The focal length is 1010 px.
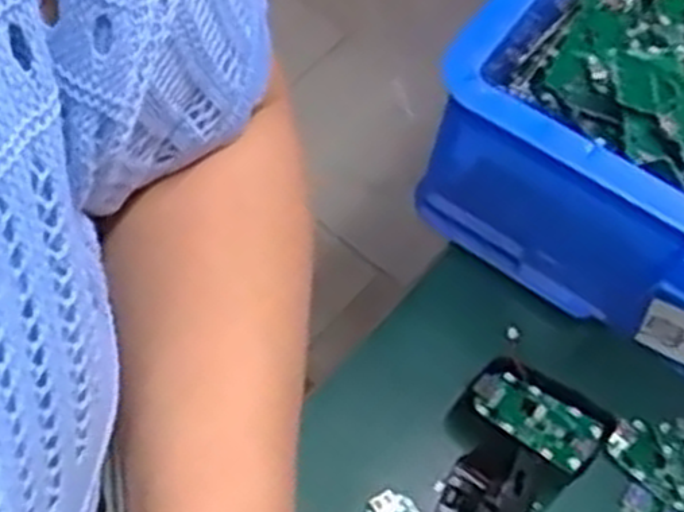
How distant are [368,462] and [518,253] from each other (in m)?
0.153

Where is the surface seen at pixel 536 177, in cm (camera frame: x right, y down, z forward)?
(9.8, -4.3, 55.3)

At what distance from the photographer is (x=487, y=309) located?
625mm

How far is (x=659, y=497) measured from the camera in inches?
23.06

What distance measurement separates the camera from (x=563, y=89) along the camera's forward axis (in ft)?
1.980

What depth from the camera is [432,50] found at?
1855 mm

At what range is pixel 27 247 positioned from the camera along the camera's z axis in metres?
0.196

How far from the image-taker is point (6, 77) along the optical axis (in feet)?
0.599

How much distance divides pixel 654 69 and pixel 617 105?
0.135ft

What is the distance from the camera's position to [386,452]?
0.581 m

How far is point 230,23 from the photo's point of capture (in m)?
0.288

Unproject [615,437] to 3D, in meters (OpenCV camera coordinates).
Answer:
(0.143, 0.096, 0.598)

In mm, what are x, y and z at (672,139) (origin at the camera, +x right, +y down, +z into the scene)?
(168, -63, 564)

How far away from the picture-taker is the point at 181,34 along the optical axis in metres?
0.258

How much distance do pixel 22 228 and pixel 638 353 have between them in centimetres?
49.2
